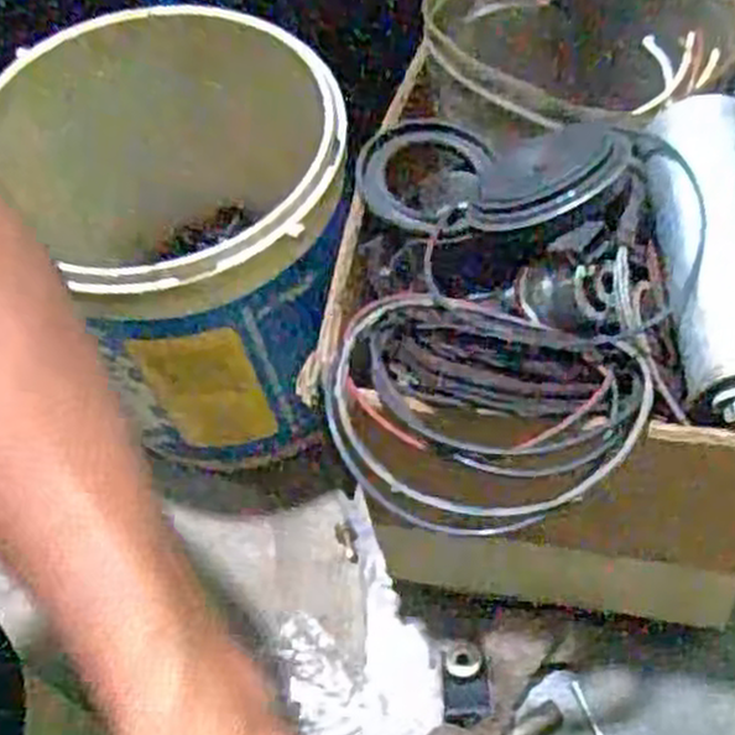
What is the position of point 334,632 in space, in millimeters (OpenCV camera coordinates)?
(-18, 152, 522)

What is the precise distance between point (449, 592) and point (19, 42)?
364mm

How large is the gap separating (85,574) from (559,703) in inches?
11.34

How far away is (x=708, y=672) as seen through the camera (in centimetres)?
47.1

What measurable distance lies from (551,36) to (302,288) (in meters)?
0.19

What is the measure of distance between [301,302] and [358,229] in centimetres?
6.0

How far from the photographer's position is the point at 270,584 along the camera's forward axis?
21.08 inches

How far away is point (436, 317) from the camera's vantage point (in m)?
0.38

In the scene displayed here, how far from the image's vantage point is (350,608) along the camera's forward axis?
0.53m

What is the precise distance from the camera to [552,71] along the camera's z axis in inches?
19.56

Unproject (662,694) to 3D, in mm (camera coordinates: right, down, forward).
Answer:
(160, 178, 472)

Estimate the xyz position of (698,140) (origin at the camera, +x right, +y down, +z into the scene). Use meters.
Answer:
(0.133, -0.091, 0.365)

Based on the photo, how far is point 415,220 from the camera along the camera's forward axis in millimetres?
417

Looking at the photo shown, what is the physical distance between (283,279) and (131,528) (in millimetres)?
181

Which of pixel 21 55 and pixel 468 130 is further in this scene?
pixel 21 55

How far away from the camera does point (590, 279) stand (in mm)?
362

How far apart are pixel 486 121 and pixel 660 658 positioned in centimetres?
29.5

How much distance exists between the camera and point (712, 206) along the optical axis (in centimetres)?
35.7

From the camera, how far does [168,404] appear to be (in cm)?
50.6
